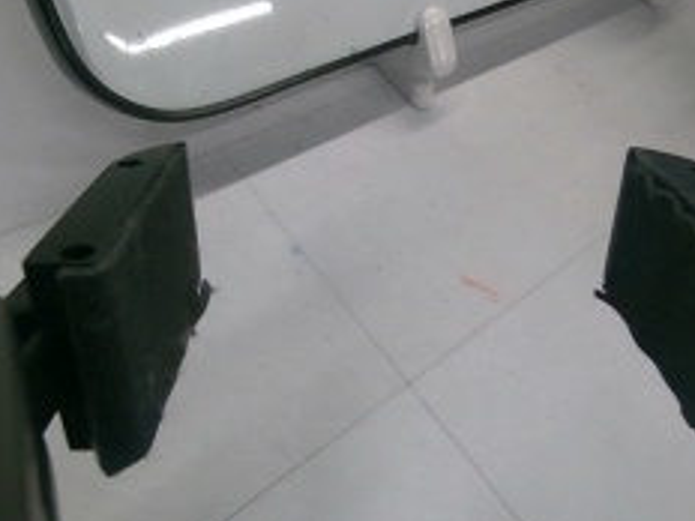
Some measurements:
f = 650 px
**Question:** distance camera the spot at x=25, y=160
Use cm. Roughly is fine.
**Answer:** 19

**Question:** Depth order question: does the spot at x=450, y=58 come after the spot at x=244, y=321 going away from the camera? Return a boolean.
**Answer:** True

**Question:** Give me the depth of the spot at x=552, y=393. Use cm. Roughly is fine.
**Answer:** 19

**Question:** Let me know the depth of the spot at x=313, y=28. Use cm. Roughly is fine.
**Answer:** 19

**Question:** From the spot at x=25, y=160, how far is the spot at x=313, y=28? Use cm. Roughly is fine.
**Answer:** 9

